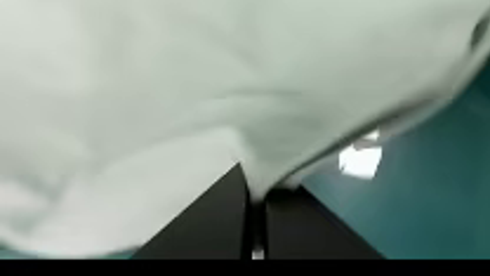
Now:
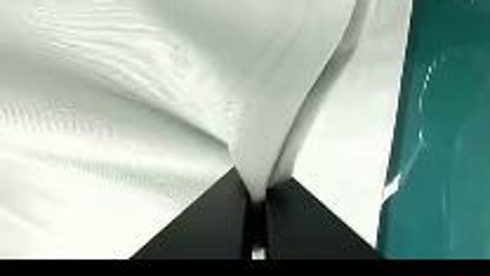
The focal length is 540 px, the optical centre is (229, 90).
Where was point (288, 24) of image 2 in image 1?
out of view
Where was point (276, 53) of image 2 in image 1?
out of view
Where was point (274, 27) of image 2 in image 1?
out of view
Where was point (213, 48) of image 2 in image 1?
out of view
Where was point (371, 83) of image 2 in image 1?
out of view
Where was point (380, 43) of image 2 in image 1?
out of view
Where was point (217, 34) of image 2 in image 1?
out of view
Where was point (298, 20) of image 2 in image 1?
out of view
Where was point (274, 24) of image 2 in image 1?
out of view
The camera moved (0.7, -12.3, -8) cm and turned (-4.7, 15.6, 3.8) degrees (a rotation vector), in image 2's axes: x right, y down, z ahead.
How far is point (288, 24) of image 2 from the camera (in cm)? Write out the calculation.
Same point in image 1: out of view, so can't triangulate
Estimated depth: about 29.0 cm
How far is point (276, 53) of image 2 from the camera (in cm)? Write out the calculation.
Same point in image 1: out of view, so can't triangulate
Estimated depth: about 29.3 cm
